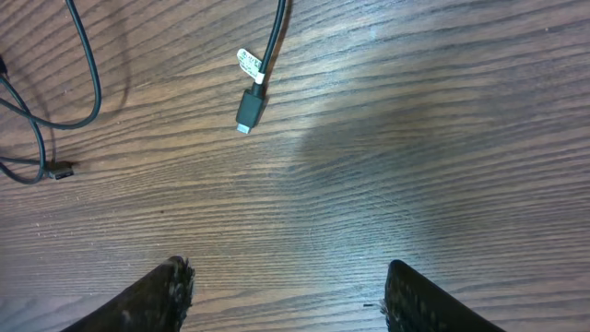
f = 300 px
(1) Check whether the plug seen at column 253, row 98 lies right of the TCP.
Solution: No.
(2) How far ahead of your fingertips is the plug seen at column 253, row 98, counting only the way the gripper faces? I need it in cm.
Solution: 9.9 cm.
